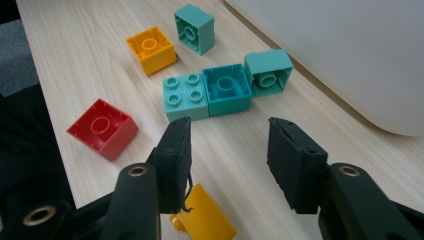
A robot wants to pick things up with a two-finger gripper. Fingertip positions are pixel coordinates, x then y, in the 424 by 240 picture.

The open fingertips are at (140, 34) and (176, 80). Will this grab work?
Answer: Yes

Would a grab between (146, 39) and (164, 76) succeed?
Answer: Yes

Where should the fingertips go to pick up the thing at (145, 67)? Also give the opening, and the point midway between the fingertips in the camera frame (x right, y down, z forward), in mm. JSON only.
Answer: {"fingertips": [[138, 81], [184, 54]], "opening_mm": 50, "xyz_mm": [-44, -47, 194]}

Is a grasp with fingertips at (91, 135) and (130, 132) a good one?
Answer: No

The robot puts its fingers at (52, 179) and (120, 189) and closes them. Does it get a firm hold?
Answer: No

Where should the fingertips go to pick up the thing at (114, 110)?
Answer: [[63, 137], [158, 130]]

